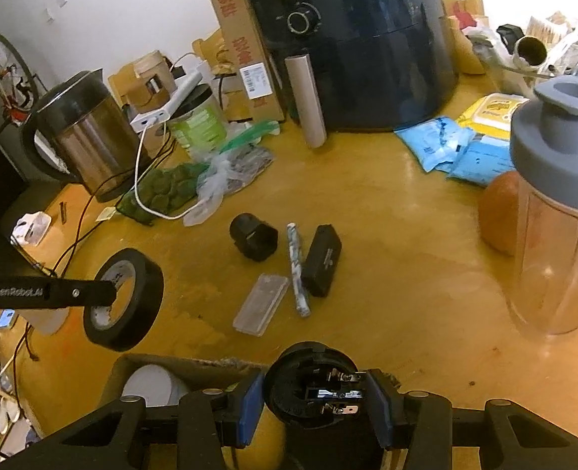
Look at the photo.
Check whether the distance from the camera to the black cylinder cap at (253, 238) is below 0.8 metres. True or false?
true

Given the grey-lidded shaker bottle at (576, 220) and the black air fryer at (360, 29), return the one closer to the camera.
the grey-lidded shaker bottle

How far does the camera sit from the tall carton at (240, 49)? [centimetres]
55.8 centimetres

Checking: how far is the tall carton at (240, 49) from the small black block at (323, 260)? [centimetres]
40.3 centimetres

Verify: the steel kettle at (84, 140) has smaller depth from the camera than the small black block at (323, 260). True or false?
false

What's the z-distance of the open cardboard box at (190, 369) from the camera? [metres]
0.267 metres

